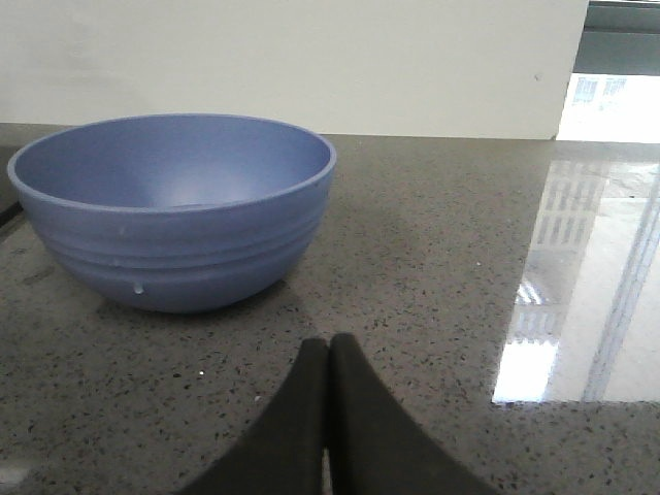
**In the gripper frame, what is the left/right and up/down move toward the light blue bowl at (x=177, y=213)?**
5.6 centimetres left, 1.4 centimetres up

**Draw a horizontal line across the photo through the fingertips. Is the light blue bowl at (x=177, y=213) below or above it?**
above

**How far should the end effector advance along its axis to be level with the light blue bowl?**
7.7 centimetres

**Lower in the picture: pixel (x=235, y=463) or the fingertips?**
pixel (x=235, y=463)

